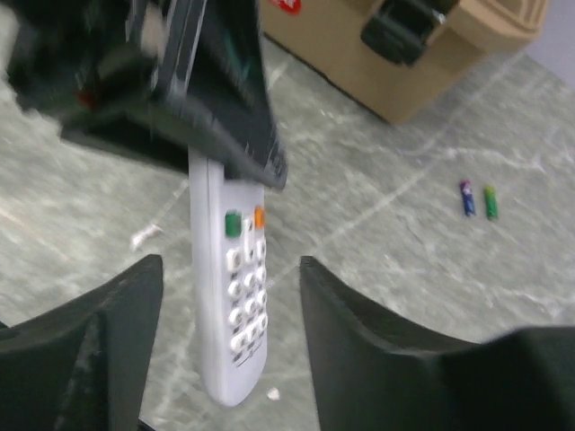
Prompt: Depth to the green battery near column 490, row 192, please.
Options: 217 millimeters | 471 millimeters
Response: 471 millimeters

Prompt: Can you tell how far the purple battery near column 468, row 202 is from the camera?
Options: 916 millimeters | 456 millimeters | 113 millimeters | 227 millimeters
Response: 456 millimeters

